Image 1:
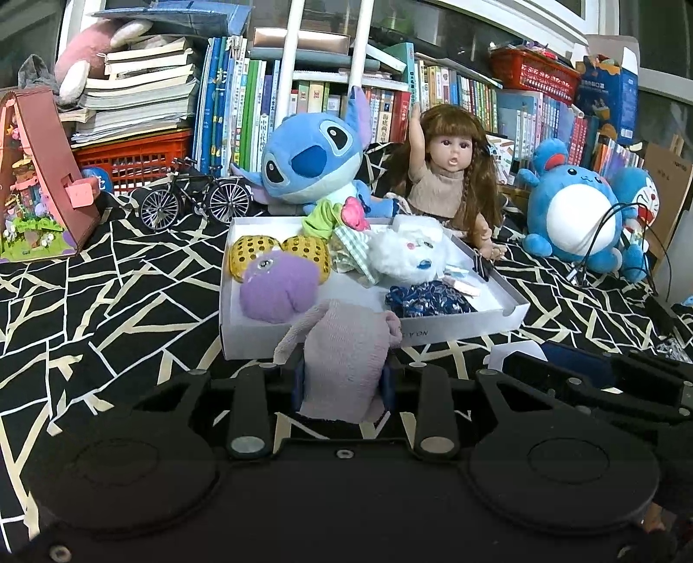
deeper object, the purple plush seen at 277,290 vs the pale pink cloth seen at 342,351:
The purple plush.
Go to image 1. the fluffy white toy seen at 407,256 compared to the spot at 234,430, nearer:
The spot at 234,430.
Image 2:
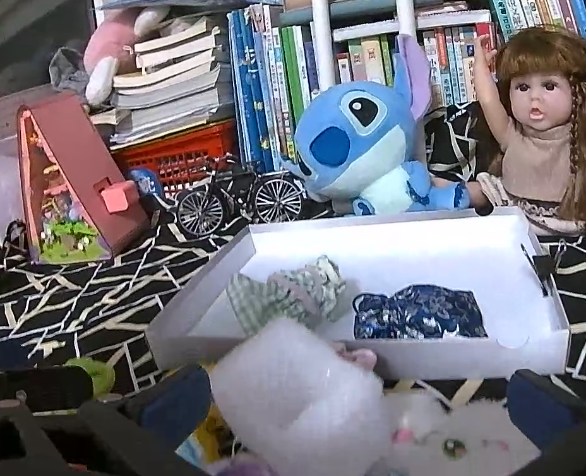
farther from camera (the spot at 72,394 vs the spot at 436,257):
The spot at 436,257.
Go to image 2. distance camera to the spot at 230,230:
64.9 centimetres.
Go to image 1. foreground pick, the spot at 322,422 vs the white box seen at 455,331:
The spot at 322,422.
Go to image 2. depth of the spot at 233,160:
65.4 centimetres.
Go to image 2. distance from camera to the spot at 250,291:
33.1 centimetres.
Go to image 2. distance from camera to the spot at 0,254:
66.6 centimetres.
